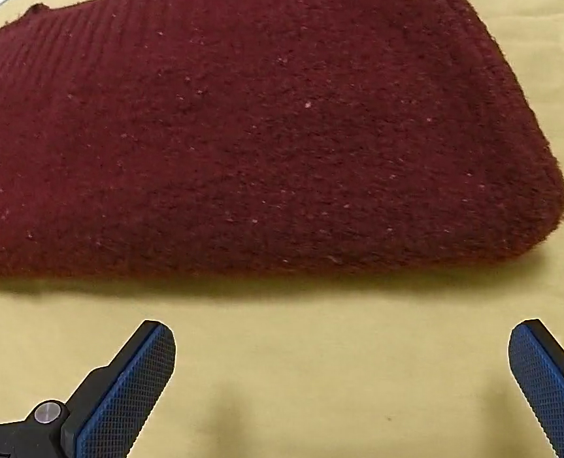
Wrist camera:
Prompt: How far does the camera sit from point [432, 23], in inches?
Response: About 6.6 in.

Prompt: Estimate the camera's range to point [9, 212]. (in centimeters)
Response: About 18.5 cm.

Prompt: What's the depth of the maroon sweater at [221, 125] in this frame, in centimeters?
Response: About 18.2 cm.

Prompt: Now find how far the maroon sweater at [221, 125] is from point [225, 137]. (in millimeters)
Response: About 8 mm.

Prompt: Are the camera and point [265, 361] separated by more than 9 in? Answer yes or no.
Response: No.

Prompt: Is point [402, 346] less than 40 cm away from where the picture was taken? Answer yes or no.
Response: Yes.

